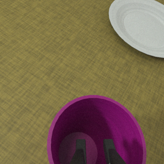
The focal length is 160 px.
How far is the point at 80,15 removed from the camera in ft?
1.154

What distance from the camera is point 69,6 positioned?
0.357 metres

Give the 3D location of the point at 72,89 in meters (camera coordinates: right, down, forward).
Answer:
(-0.016, 0.013, 0.261)

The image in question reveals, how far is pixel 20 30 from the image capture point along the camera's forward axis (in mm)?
299

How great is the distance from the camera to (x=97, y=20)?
14.00 inches

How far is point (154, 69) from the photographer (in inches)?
12.54

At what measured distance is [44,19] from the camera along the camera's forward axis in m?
0.324

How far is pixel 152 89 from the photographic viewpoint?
11.58 inches

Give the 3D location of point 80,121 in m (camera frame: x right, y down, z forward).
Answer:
(-0.002, 0.048, 0.195)

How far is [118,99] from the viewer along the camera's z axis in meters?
0.270

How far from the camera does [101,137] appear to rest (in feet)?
0.673

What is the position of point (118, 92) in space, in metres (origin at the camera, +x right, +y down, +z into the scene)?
(0.062, 0.019, 0.276)
